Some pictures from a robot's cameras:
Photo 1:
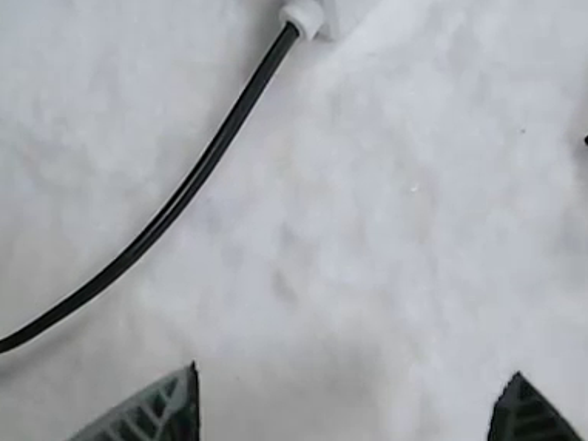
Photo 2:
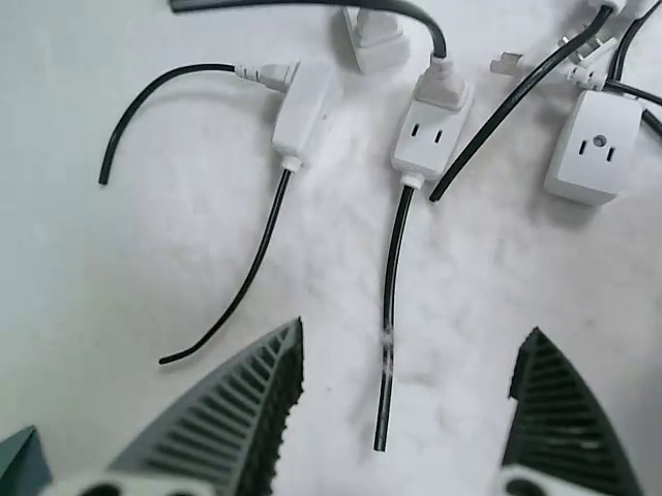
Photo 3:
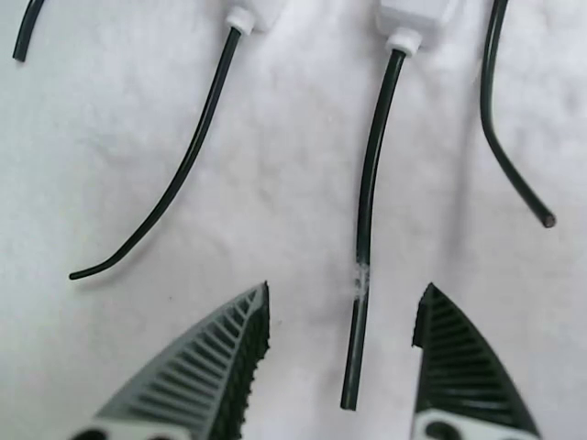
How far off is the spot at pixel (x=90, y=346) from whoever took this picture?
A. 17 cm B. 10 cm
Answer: A
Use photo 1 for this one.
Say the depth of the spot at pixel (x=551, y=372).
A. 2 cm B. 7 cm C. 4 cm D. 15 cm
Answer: D
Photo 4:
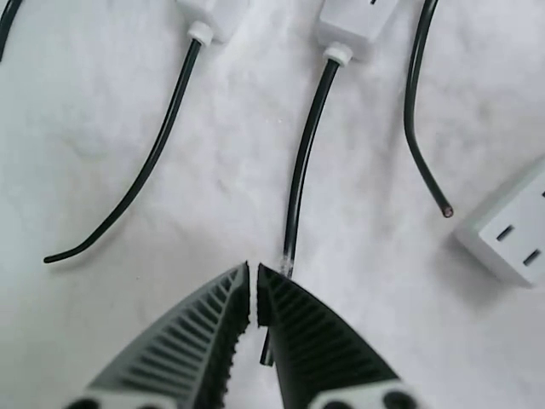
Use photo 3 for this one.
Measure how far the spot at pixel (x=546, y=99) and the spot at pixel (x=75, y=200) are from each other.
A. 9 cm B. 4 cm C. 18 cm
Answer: C
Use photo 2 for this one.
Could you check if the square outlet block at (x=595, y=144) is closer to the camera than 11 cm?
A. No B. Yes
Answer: A
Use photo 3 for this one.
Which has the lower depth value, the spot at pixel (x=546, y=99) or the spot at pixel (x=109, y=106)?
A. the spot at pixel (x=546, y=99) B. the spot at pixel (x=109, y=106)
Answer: A
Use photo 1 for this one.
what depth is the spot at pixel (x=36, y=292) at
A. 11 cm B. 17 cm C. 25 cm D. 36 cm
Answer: B
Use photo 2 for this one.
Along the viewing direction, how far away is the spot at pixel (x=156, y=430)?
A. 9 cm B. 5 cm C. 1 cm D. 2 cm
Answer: A
